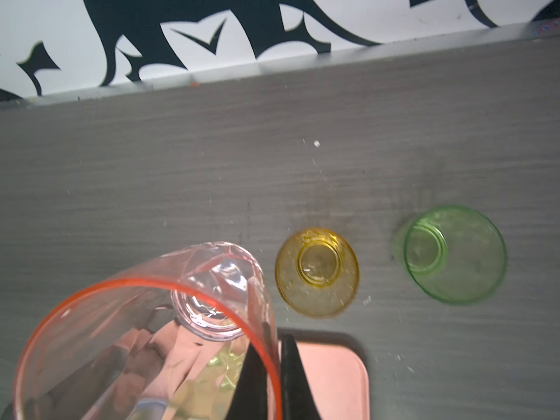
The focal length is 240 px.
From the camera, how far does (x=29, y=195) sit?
1.442 feet

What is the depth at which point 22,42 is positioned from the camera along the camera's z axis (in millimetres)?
363

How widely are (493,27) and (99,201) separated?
25.56 inches

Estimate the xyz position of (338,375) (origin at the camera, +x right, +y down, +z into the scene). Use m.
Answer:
(0.076, 0.201, 0.300)

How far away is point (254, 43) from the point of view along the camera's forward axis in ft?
1.17

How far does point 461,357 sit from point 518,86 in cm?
32.5

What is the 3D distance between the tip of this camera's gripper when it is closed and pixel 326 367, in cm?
26.1

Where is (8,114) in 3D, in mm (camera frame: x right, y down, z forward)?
(-536, -178, 470)

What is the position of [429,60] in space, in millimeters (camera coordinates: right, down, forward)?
(205, -192, 319)

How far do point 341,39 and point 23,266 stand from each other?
0.65 m

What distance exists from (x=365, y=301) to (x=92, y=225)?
45.1 centimetres

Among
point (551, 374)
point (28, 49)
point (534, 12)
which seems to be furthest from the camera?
point (28, 49)

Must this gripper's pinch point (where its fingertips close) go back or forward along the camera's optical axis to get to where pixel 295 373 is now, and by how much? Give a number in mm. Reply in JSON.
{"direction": "back", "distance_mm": 24}

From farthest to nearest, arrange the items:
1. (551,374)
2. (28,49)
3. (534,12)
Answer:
1. (28,49)
2. (534,12)
3. (551,374)

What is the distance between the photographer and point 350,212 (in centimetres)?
32.0

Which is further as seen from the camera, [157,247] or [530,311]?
[157,247]

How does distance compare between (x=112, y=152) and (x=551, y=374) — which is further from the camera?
(x=112, y=152)

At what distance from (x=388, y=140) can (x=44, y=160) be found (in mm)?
598

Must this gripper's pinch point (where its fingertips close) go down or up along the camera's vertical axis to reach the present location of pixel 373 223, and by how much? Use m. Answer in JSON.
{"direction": "up", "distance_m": 0.034}

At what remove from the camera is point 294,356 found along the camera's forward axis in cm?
7.8

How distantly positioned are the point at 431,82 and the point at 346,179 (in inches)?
6.61

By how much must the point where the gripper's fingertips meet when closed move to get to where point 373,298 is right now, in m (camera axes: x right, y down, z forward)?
(0.122, 0.058, 0.210)

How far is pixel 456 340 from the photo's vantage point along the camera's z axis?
280 mm

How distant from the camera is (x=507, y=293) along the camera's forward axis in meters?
0.27

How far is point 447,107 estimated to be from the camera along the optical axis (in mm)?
309

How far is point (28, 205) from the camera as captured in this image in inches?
17.22
